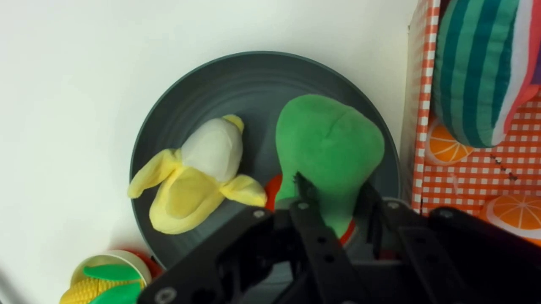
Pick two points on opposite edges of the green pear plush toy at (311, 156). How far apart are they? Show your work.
Physical span: about 5.2 cm
Edges: (275, 140), (364, 181)
Span in the image = sqrt((364 - 275)^2 + (181 - 140)^2) = 98 px
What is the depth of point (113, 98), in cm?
32.2
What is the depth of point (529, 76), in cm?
18.5
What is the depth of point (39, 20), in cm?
31.3
